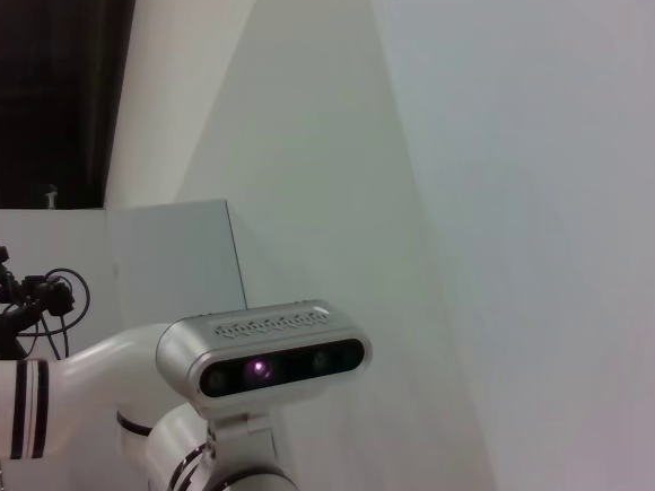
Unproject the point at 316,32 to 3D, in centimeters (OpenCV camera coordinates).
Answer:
(-2.2, -43.3, 138.8)

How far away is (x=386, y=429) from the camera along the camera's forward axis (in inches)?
45.13

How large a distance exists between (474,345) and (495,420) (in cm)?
9.5

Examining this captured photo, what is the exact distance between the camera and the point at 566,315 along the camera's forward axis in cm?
72.3

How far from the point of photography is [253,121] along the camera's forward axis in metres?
1.809

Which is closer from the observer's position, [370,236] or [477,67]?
[477,67]

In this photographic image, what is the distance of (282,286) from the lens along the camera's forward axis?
161.9cm

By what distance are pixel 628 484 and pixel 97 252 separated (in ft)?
5.509

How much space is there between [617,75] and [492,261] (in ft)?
0.883

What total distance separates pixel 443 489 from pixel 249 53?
126.5 centimetres

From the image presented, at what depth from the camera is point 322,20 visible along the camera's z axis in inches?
53.54

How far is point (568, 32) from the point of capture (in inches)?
28.48

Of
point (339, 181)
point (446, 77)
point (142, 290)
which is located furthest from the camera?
point (142, 290)

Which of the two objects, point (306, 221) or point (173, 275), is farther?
point (173, 275)

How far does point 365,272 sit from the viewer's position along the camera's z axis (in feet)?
3.947

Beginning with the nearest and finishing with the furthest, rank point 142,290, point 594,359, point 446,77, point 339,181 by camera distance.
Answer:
point 594,359, point 446,77, point 339,181, point 142,290

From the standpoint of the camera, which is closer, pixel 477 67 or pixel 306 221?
pixel 477 67

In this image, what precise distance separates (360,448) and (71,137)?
488.8 centimetres

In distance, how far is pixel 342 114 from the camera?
1.282m

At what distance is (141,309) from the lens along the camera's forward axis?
6.516ft

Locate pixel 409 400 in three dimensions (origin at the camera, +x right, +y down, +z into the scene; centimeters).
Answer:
(12.8, 24.1, 106.9)

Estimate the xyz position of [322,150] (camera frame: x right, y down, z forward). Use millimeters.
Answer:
(-10, -192, 1376)

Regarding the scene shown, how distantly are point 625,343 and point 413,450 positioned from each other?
483 mm
